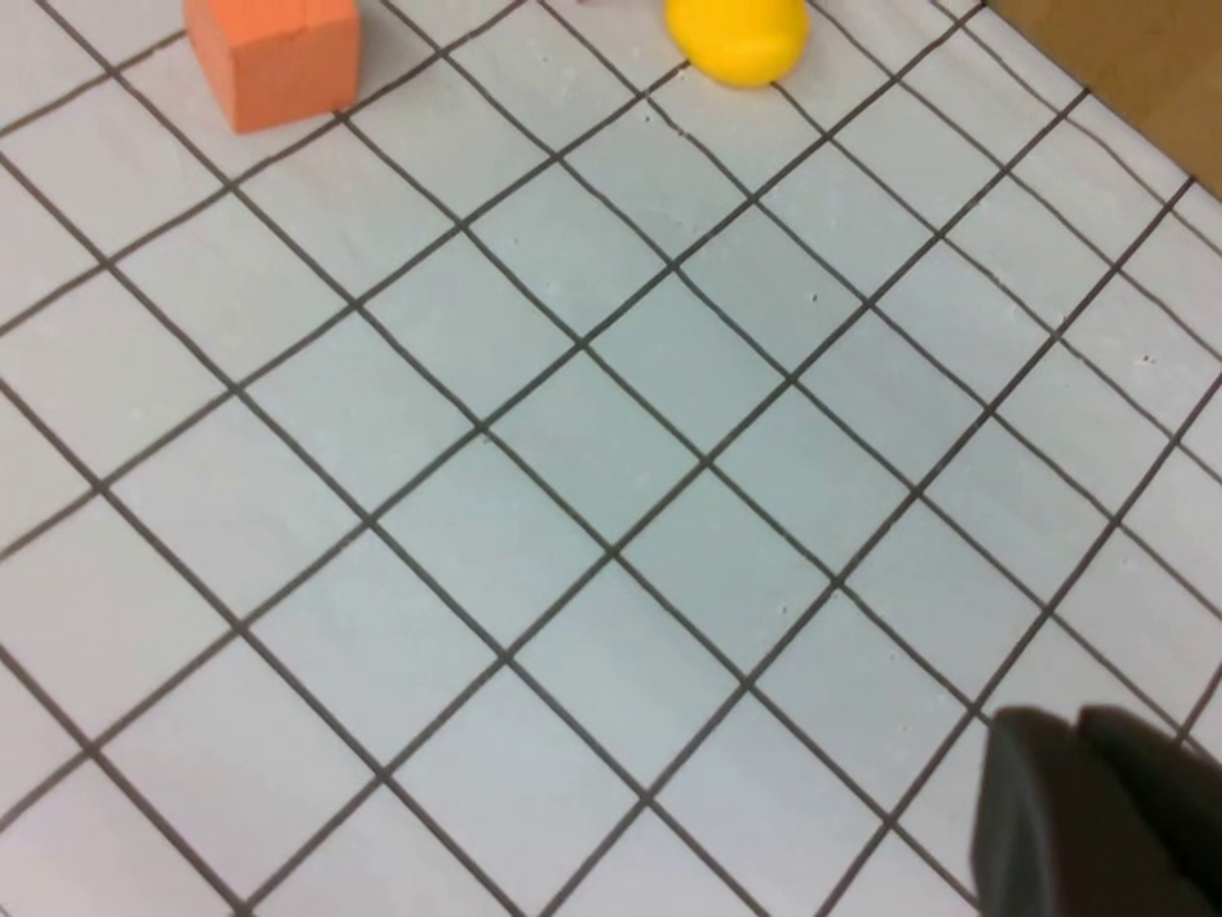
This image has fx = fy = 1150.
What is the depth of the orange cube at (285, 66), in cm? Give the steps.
Actual span ≈ 4.3 cm
Edges: (201, 66), (358, 66)
Span in the image = 358 − 201 = 157 px
Distance from the camera = focal length × actual span ÷ span in the image = 1150 × 4.3 ÷ 157 = 31.5 cm
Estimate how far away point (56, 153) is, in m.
0.31
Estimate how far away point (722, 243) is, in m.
0.35
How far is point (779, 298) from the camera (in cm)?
34.8
